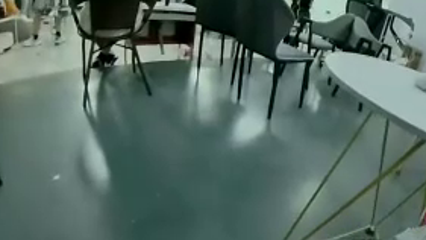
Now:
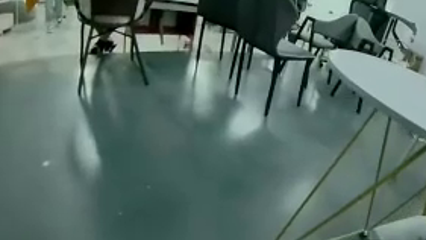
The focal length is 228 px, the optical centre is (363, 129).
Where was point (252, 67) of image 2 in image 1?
[253, 71]
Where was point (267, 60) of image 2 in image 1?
[267, 63]
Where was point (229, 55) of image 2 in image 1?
[230, 61]
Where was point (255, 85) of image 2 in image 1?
[257, 89]
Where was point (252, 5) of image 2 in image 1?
[249, 11]
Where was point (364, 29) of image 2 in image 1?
[361, 28]
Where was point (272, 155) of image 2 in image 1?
[276, 157]
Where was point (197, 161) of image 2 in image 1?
[204, 167]
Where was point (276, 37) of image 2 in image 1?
[275, 41]
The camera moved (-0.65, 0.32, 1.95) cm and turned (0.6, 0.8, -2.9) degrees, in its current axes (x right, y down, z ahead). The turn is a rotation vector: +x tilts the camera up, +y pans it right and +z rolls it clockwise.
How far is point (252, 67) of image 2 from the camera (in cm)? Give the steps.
In image 1: (253, 71)
Lens distortion: too large to triangulate
Depth by eye: about 208.3 cm
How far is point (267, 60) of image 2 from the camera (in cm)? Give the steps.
In image 1: (267, 63)
Lens distortion: too large to triangulate
Depth by eye: about 247.7 cm
